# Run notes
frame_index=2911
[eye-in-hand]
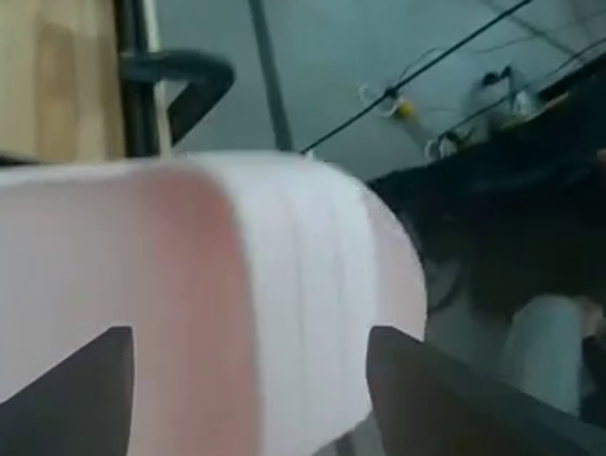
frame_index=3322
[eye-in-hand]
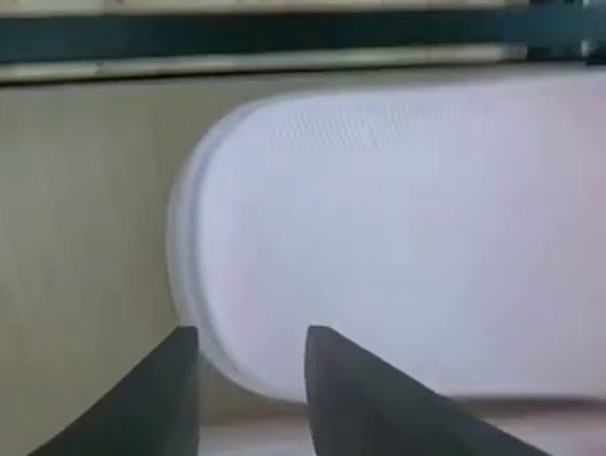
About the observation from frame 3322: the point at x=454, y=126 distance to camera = 0.15 meters
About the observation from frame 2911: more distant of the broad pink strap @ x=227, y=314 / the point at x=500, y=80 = the point at x=500, y=80
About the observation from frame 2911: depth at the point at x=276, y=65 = 2.07 meters
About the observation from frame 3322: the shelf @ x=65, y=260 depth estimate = 0.14 meters
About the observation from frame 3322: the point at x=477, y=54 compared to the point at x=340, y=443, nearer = the point at x=340, y=443
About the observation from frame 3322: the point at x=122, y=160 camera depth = 0.14 meters
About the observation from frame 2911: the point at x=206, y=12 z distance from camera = 1.96 meters
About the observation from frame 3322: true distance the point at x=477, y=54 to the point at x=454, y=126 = 0.02 meters
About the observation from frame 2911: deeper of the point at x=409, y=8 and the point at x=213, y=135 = the point at x=409, y=8
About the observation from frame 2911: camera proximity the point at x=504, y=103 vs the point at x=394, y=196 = the point at x=394, y=196
